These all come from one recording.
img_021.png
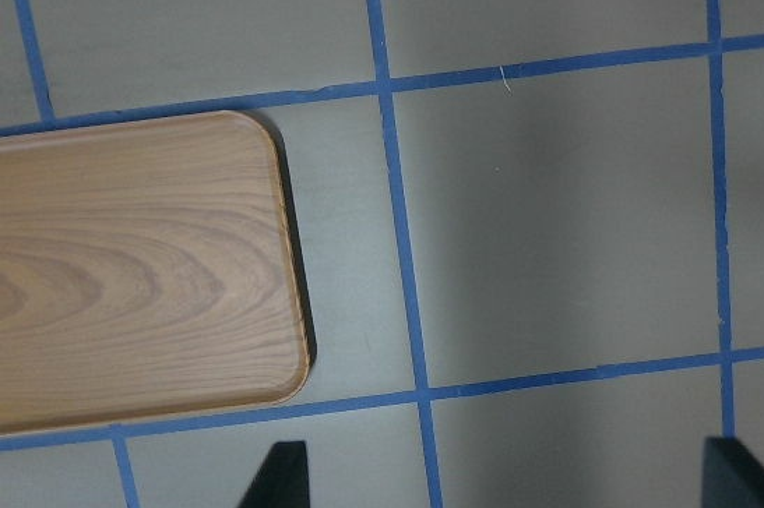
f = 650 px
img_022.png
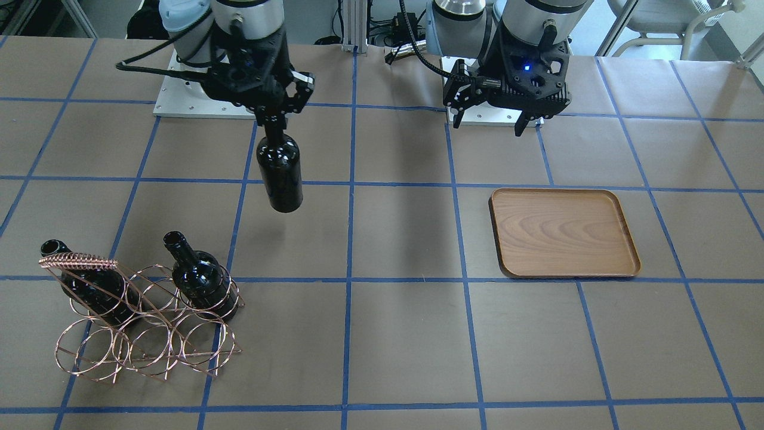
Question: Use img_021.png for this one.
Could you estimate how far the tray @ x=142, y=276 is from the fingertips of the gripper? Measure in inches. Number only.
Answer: 16.0

